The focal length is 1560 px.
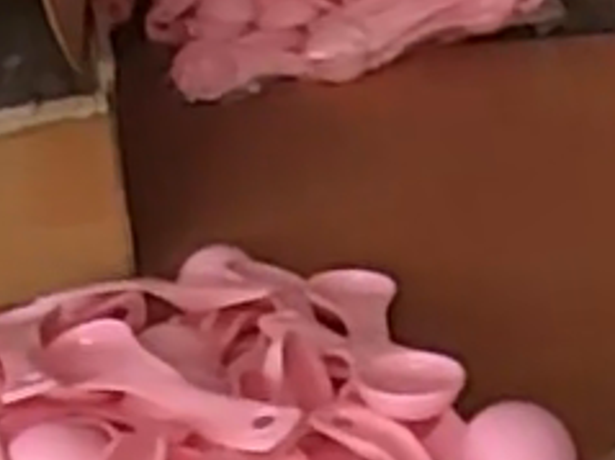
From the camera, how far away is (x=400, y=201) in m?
0.809

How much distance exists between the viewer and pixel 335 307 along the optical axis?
25.35 inches

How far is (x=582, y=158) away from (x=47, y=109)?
296 mm

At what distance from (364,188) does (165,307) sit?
201 mm

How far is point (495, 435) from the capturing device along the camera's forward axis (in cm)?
52.8

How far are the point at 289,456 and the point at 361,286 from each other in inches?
5.89

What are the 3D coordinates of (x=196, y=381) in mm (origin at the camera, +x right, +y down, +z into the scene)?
(-38, 52, 531)

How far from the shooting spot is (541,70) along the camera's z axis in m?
0.883

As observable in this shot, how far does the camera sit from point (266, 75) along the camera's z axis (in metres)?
0.912

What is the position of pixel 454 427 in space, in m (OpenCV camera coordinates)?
(0.050, 0.068, 0.538)

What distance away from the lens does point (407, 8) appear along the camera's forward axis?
3.029 ft

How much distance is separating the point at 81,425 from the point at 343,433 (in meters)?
0.099

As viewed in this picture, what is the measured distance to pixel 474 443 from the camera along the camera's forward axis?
52.7 centimetres

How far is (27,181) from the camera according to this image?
2.220ft

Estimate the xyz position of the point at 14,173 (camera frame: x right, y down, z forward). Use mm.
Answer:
(-128, -25, 674)

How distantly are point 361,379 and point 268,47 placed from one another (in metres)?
0.413

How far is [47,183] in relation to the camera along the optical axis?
2.226ft
